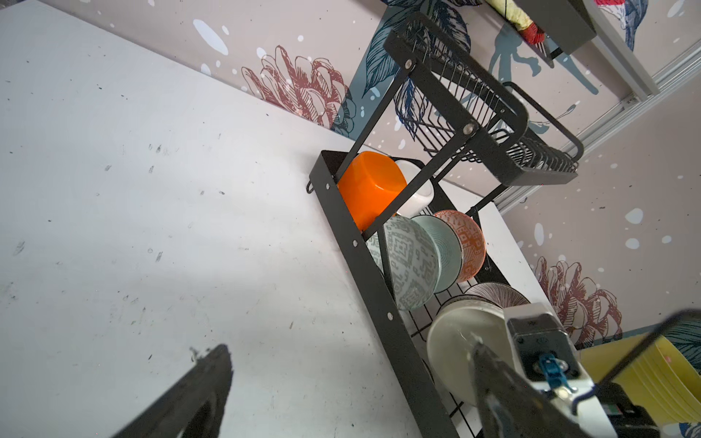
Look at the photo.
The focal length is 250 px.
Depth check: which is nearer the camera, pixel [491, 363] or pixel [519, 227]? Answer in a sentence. It looks like pixel [491, 363] is nearer.
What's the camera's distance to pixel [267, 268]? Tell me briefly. Looks like 12.4 inches.
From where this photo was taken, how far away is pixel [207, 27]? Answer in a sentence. The camera is 18.0 inches from pixel [207, 27].
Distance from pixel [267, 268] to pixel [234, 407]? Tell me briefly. 5.3 inches or so.
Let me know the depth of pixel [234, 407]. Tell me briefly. Roughly 8.8 inches.
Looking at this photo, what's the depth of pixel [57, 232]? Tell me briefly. Around 9.2 inches.
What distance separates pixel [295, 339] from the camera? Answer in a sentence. Its depth is about 11.1 inches.
